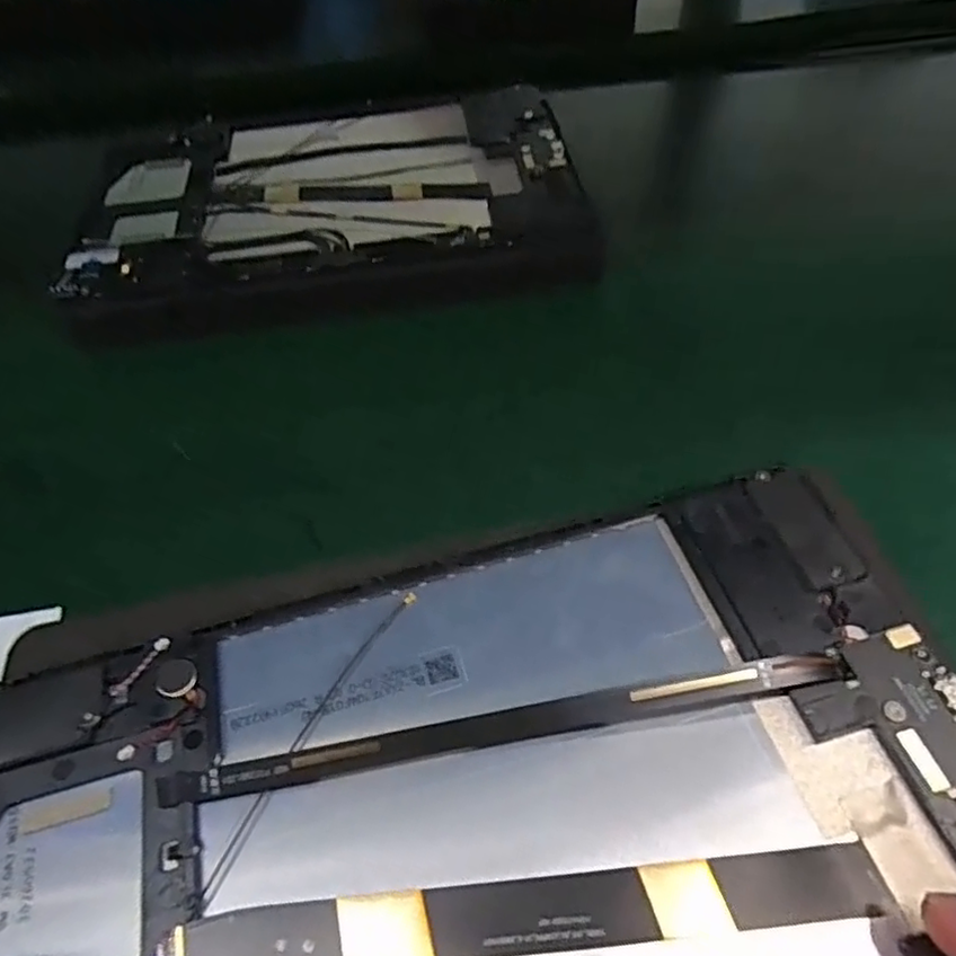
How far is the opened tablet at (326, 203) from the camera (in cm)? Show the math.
Opposite edges: (48, 291), (604, 234)
Physical size ≈ 27.9 cm
Apparent size = sqrt((604 - 48)^2 + (291 - 234)^2) = 559 px
Focal length ≈ 680 px
Depth = focal length * physical size / apparent size = 680 * 27.9 / 559 = 33.9 cm
